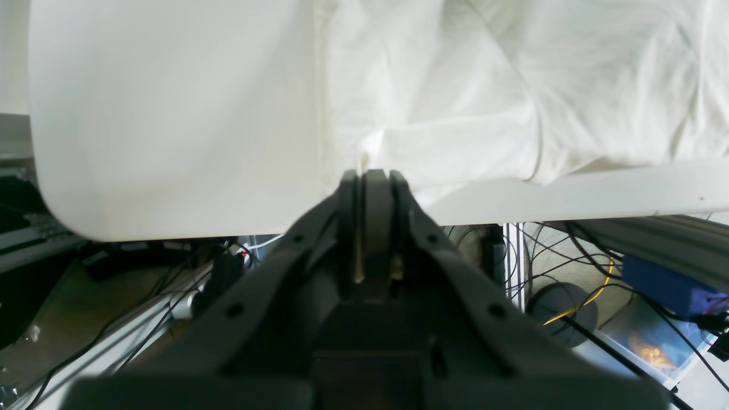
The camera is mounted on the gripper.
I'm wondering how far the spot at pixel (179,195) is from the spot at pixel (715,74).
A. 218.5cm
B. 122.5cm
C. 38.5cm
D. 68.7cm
C
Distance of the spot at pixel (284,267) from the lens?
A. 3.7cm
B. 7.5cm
B
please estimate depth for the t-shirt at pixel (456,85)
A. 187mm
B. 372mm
A
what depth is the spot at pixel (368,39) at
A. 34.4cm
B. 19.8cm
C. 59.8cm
B
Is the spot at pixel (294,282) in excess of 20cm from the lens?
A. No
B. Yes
A
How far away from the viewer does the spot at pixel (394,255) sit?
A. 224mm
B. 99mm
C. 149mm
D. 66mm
B
